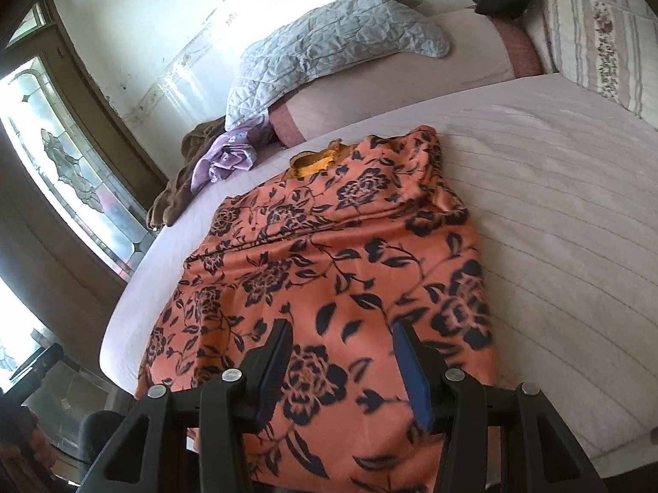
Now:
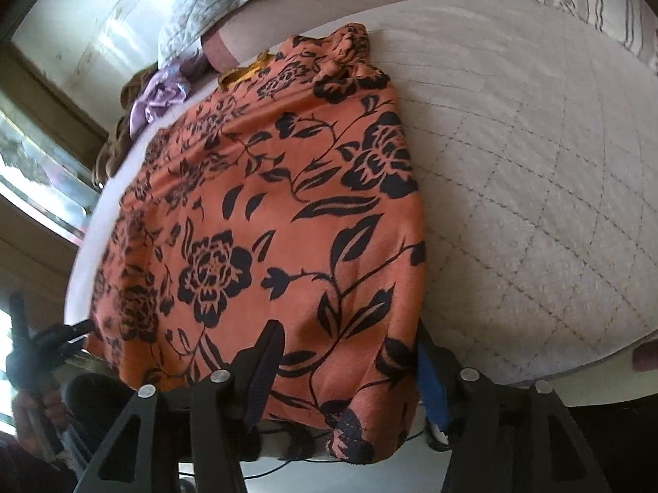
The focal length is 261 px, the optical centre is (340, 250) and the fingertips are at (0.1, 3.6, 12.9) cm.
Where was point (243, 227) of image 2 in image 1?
[338, 347]
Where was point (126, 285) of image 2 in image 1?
[202, 364]
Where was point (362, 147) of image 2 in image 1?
[448, 292]
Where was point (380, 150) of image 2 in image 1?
[464, 301]
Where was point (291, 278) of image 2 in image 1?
[385, 401]
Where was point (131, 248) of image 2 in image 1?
[207, 328]
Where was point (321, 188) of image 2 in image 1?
[413, 326]
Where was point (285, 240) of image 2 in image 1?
[380, 369]
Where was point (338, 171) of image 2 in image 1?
[427, 312]
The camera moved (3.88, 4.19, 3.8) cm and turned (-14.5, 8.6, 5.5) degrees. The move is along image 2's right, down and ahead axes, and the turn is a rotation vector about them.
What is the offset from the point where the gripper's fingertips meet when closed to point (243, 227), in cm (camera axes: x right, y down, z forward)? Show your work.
In image 1: (338, 347)
Lens distortion: too large to triangulate
Estimated depth: about 16.6 cm
Right of the camera: about -6.5 cm
Down from the camera: about -1.6 cm
Offset = (right, down, depth) - fingertips = (-6.5, -1.6, 16.6) - (0.1, 3.6, 12.9) = (-6.6, -5.2, 3.7) cm
Would closing now pinch that exact spot? no
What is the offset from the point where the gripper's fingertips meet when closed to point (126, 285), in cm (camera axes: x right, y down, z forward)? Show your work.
In image 1: (202, 364)
Lens distortion: too large to triangulate
Estimated depth: about 18.8 cm
Right of the camera: about -20.6 cm
Down from the camera: about 3.3 cm
Offset = (right, down, depth) - fingertips = (-20.6, 3.3, 18.8) - (0.1, 3.6, 12.9) = (-20.7, -0.3, 5.9) cm
Would closing now pinch that exact spot? no
